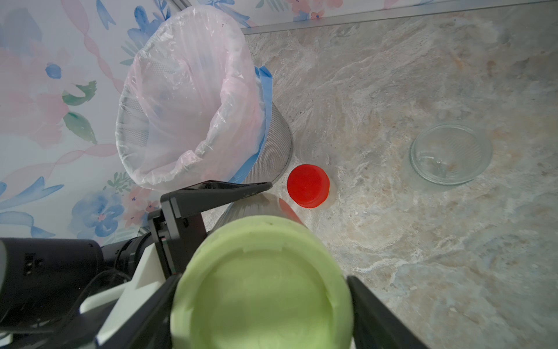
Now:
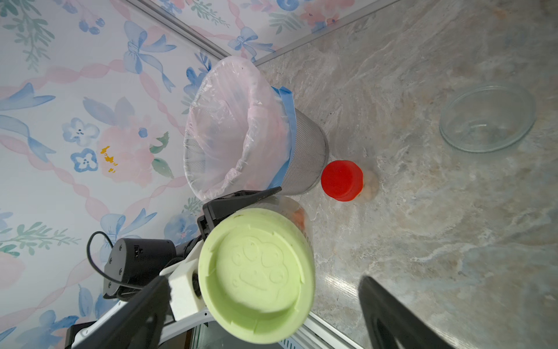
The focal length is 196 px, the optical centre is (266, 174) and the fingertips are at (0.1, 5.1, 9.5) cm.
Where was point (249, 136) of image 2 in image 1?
[220, 115]
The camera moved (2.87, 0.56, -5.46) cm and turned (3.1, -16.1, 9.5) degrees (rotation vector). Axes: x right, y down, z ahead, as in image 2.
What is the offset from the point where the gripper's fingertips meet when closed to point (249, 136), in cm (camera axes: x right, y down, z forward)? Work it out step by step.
In image 1: (220, 115)
Lens distortion: small
Corrected for the turn = (220, 115) rotated by (-3.1, 16.1, -9.5) degrees = (268, 132)
Parallax in x = 268 - 249 = 19 px
Pixels from centre = 268 - 266 = 2 px
Depth = (focal length · move right - pixels from centre · move ahead) / parallax = (196 · 2.87 - 2 · (-5.46)) / 19 = (562.52 - (-10.92)) / 19 = 573.44 / 19 = 30.2 cm
Right of the camera ≈ -2.7 cm
Down from the camera ≈ -5.4 cm
Offset = (right, down, depth) - fingertips = (-2.7, -5.4, 30.2) - (0.1, 5.1, 9.5) = (-2.8, -10.5, 20.7) cm
If I closed now, would that point be between the fingertips? no
